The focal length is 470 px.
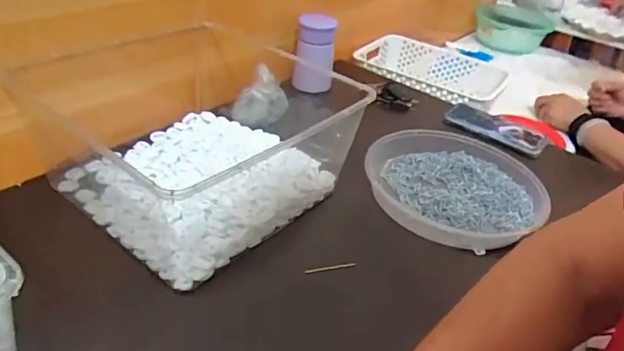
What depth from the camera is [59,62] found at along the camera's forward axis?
54.3 centimetres

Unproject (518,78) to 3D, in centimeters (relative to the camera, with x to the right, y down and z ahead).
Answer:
(53.2, -25.1, 121.8)

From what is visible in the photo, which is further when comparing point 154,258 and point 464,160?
point 464,160

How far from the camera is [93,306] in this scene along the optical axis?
1.431ft

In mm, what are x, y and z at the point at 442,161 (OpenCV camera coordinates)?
(191, -21, 694)

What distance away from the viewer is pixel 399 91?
88.7 cm

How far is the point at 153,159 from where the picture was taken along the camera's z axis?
619mm

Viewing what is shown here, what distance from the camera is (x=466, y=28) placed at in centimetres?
164.2

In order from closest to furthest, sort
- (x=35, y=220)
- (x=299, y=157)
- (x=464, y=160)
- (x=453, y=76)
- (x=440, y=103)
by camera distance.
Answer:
(x=35, y=220)
(x=299, y=157)
(x=464, y=160)
(x=440, y=103)
(x=453, y=76)

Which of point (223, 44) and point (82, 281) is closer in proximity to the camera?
point (82, 281)

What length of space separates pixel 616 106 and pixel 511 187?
24.87 inches

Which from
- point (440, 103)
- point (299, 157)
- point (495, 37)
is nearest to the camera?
point (299, 157)

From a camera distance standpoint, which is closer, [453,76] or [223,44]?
[223,44]

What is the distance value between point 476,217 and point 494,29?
1.011 m

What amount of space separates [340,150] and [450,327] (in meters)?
0.380

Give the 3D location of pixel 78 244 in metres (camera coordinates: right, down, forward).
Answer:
(-0.238, 0.071, 0.484)

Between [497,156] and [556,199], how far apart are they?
312 mm

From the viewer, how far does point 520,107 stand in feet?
3.767

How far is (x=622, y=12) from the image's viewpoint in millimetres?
1705

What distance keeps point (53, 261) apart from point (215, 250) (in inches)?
6.20

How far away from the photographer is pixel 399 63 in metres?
1.162

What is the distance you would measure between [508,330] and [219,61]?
2.052ft

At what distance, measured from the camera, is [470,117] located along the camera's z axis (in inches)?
31.73
